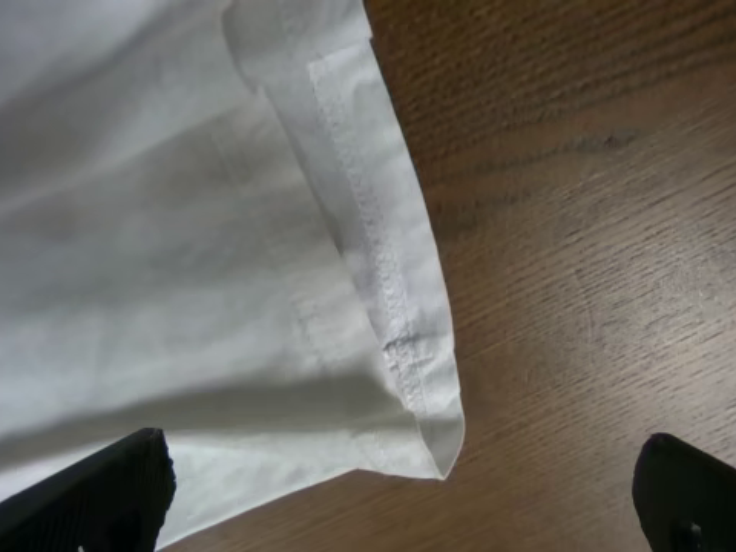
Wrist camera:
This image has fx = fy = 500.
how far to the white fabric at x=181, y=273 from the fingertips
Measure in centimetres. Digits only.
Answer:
9.8
